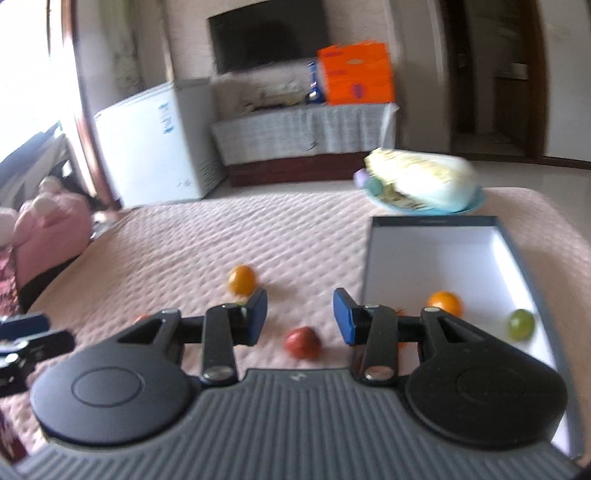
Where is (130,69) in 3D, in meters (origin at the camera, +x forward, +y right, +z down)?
(1.863, -1.560, -1.456)

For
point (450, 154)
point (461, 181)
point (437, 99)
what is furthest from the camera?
point (450, 154)

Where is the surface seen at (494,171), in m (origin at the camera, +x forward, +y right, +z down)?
(1.767, 1.569, -0.445)

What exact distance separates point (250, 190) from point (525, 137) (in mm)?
2663

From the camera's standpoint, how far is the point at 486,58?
223.3 cm

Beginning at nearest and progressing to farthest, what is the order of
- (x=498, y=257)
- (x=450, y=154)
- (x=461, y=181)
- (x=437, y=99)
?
(x=498, y=257) < (x=461, y=181) < (x=437, y=99) < (x=450, y=154)

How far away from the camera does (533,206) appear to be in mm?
362

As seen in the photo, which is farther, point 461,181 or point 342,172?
point 342,172

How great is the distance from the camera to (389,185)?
44.9 cm

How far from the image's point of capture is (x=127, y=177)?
183.7 cm

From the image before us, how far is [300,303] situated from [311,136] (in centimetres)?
154.6

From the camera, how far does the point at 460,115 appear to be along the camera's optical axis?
2656mm

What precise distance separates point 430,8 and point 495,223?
2.040 meters

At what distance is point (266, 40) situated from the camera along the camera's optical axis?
5.552 feet

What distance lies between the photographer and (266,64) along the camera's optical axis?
5.957 ft

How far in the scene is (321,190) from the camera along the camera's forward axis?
5.684 ft

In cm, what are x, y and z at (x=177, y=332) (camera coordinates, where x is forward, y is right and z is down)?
(7.3, -3.7, 3.2)

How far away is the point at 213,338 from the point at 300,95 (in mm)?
2144

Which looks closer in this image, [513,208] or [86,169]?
[513,208]

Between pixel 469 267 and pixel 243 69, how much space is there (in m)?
2.124

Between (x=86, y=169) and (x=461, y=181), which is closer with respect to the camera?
(x=461, y=181)

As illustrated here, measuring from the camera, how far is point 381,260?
0.316 m

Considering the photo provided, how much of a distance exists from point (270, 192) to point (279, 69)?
0.985 meters
